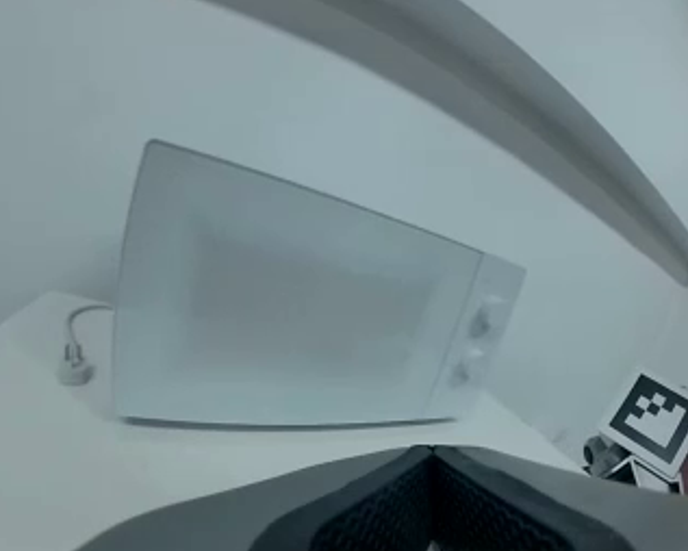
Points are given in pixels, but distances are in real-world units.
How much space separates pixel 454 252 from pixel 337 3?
639 mm

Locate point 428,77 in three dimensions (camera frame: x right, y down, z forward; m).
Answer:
(0.180, -0.478, 0.696)

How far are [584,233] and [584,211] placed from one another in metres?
0.081

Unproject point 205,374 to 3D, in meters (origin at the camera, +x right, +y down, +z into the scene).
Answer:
(-0.132, 0.090, 0.302)

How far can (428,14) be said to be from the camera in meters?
0.587

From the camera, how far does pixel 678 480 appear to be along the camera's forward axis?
12.2 cm

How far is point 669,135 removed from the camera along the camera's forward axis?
765 mm

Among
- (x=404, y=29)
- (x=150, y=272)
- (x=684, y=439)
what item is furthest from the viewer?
(x=404, y=29)

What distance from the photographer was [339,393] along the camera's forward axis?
35.9 centimetres

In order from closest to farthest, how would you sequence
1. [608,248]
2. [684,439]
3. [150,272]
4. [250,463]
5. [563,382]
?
[684,439] < [150,272] < [250,463] < [608,248] < [563,382]

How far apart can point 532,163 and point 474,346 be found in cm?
70.2

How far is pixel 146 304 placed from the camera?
26.9 centimetres

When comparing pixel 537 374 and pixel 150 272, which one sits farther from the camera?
pixel 537 374

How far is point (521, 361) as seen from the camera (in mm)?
1011

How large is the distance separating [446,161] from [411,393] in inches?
23.28

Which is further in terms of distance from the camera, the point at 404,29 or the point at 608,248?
the point at 608,248

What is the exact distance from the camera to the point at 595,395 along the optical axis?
1.246 m

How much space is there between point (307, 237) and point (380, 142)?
50.1cm

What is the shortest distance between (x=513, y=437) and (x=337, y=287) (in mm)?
383

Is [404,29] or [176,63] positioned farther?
[404,29]

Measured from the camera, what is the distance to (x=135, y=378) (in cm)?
28.1

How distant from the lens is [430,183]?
0.763m

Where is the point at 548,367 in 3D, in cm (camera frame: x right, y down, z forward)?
(77.3, 36.4, 106.7)
